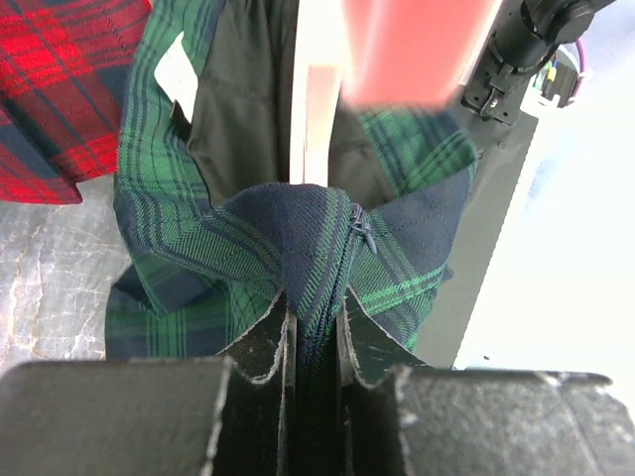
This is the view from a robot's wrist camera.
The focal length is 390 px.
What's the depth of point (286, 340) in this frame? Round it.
3 inches.
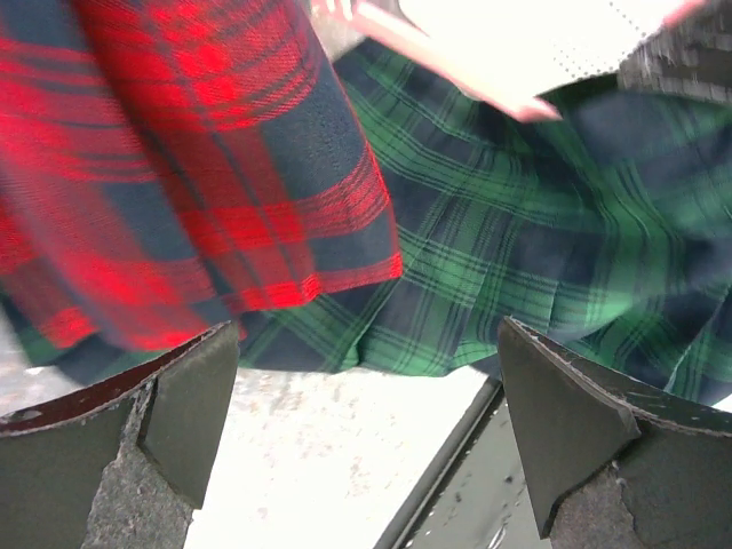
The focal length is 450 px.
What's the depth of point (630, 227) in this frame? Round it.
12 inches.
